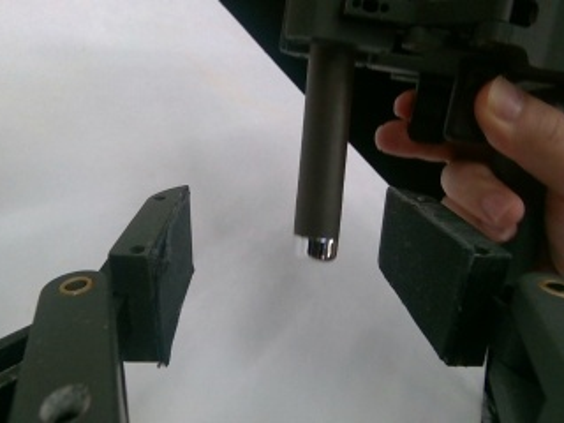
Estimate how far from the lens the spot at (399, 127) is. 19.1 cm
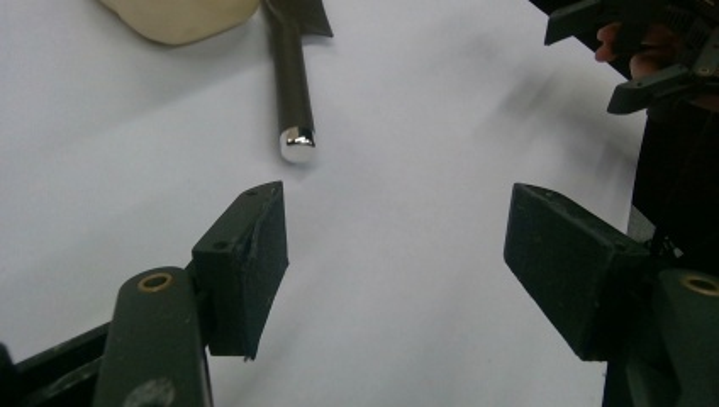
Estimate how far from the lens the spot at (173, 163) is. 17.5 cm
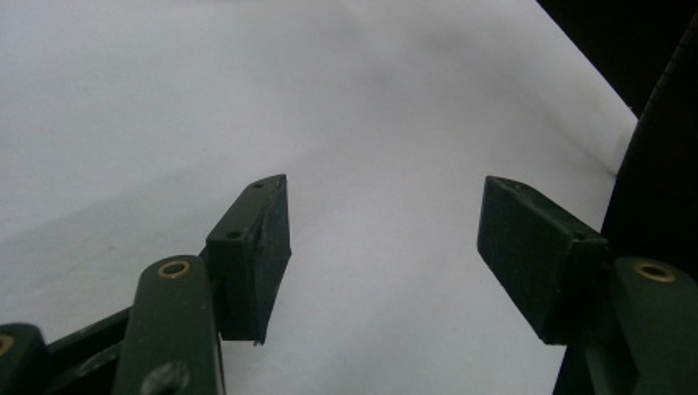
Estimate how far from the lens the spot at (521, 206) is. 8.7 cm
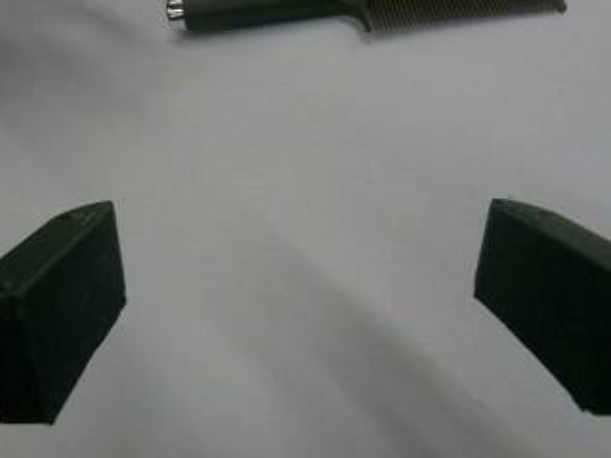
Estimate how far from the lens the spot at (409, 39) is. 23.0 cm
